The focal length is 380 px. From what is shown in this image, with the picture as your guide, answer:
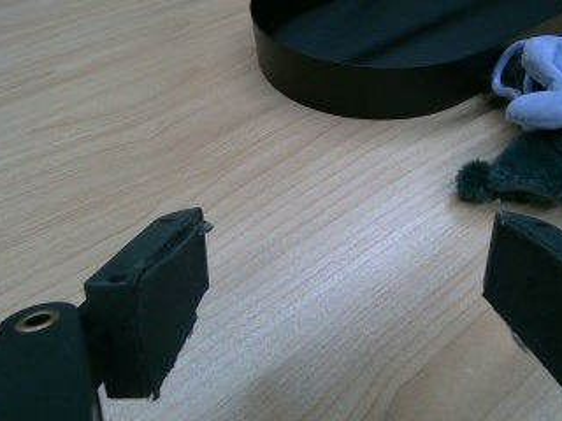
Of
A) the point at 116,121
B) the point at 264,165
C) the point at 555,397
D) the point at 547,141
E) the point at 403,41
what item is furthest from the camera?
the point at 403,41

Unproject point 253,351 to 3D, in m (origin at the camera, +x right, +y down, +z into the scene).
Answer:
(-0.009, 0.048, 0.130)

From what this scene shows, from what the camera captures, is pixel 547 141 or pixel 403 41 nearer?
pixel 547 141

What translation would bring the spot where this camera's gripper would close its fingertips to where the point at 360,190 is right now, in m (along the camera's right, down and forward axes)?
(0.018, -0.017, 0.058)

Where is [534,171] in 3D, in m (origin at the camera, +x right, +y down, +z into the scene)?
(0.099, -0.015, 0.141)

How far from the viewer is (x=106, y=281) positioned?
6.7 centimetres

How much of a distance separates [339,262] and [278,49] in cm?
12.0

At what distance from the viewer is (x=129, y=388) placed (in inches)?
2.79

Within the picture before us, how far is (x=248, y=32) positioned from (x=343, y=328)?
0.730 feet

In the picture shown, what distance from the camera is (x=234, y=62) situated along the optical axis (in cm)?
24.7

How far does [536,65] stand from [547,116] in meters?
0.03

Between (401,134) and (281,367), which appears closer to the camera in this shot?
(281,367)

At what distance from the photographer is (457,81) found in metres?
0.19

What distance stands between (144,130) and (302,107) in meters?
0.09

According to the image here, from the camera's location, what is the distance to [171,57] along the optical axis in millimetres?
258

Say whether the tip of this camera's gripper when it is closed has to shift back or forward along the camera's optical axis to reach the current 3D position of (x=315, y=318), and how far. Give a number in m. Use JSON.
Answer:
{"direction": "forward", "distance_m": 0.023}

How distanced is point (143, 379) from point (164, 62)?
229mm

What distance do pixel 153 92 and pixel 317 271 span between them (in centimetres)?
15.6

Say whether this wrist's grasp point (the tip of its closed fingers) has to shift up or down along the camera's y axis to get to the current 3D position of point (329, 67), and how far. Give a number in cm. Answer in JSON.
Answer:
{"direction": "up", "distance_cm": 7.8}

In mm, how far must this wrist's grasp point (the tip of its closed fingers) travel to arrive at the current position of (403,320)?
44

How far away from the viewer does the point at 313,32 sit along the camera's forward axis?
0.835 feet

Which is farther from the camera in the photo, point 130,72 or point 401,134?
point 130,72

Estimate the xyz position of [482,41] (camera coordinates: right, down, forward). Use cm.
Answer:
(12.9, -10.9, 23.4)

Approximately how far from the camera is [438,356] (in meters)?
0.12

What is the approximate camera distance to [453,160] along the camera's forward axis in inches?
6.92

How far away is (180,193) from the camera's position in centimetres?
17.9

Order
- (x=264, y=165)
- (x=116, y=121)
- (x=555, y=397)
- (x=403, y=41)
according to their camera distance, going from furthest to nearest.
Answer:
(x=403, y=41)
(x=116, y=121)
(x=264, y=165)
(x=555, y=397)
